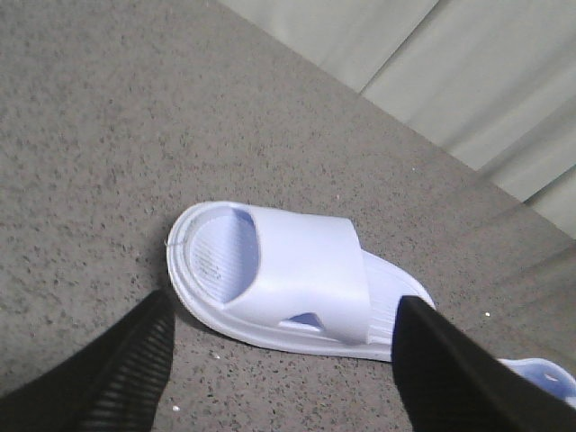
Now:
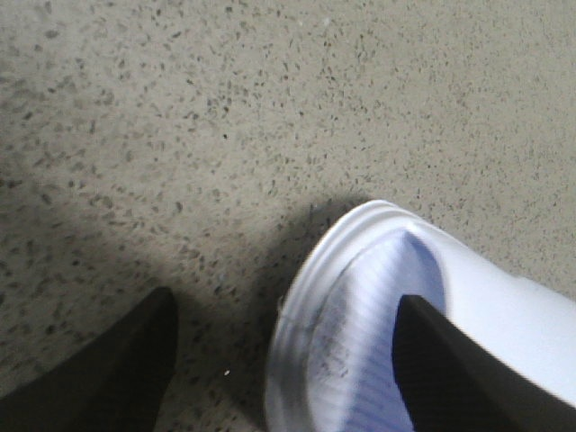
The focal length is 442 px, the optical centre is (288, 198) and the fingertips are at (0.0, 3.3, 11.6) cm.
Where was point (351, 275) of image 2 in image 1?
[207, 231]
